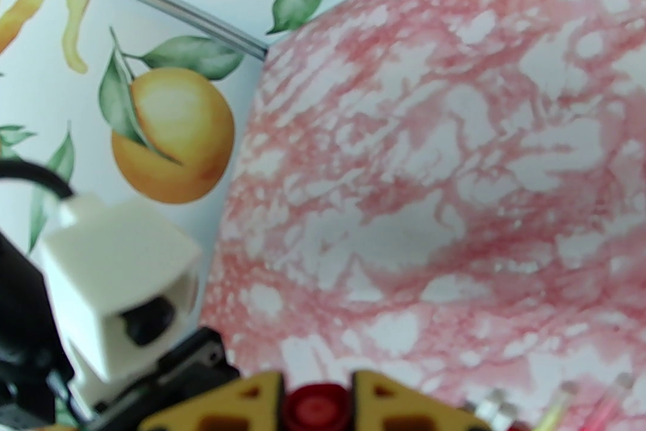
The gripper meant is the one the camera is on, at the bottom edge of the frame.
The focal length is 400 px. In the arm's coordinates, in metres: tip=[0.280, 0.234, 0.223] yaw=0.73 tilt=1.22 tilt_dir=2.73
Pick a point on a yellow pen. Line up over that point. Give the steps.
Yellow pen: pixel (563, 397)
Going straight down, the gripper lands at: (568, 373)
Error right in the image ≈ -0.003 m
Error up in the image ≈ -0.017 m
Image right, in the arm's axes = (cos(yaw), sin(yaw)) = (cos(0.73), sin(0.73)) = (0.745, 0.667)
Image up, in the arm's axes = (-sin(yaw), cos(yaw)) = (-0.667, 0.745)
Move = error right × image right + error up × image up = -0.003 × (0.745, 0.667) + (-0.017) × (-0.667, 0.745) = (0.009, -0.015) m
Target = tip + move = (0.280, 0.234) + (0.009, -0.015) = (0.289, 0.219) m
Length of the move = √(0.009² + (-0.015)²) = 0.017 m
Lined up already (within 0.02 m)? 0.017 < 0.02, so yes
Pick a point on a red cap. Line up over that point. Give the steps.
Red cap: pixel (317, 412)
Going straight down, the gripper lands at: (568, 373)
Error right in the image ≈ 0.010 m (measured in the arm's xy plane; from this camera angle, the point appears left of the landing spot)
Error up in the image ≈ -0.005 m
Image right, in the arm's axes = (cos(yaw), sin(yaw)) = (cos(0.73), sin(0.73)) = (0.745, 0.667)
Image up, in the arm's axes = (-sin(yaw), cos(yaw)) = (-0.667, 0.745)
Move = error right × image right + error up × image up = 0.010 × (0.745, 0.667) + (-0.005) × (-0.667, 0.745) = (0.011, 0.003) m
Target = tip + move = (0.280, 0.234) + (0.011, 0.003) = (0.291, 0.237) m
Length of the move = √(0.011² + 0.003²) = 0.011 m
Lined up already (within 0.02 m)? 0.011 < 0.02, so yes
